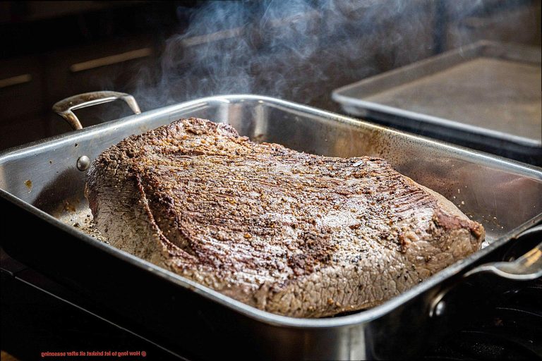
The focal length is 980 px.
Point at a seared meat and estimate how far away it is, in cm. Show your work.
Pixel: (272, 219)
Opposite edges: (89, 185), (478, 247)
Apparent size = √((478 - 89)² + (247 - 185)²) = 394 px
Physical size ≈ 33.3 cm
Depth = focal length × physical size / apparent size = 980 × 33.3 / 394 = 82.8 cm
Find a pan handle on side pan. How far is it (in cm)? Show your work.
Pixel: (90, 101)
Opposite edges: (53, 111), (133, 96)
Apparent size = √((133 - 53)² + (111 - 96)²) = 81 px
Physical size ≈ 8.3 cm
Depth = focal length × physical size / apparent size = 980 × 8.3 / 81 = 100.4 cm
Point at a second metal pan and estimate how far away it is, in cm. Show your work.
Pixel: (461, 99)
Opposite edges: (332, 93), (540, 101)
Apparent size = √((540 - 332)² + (101 - 93)²) = 208 px
Physical size ≈ 29.0 cm
Depth = focal length × physical size / apparent size = 980 × 29.0 / 208 = 136.6 cm
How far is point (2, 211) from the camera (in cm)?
85.3
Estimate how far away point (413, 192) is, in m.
0.866
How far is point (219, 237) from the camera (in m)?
0.807
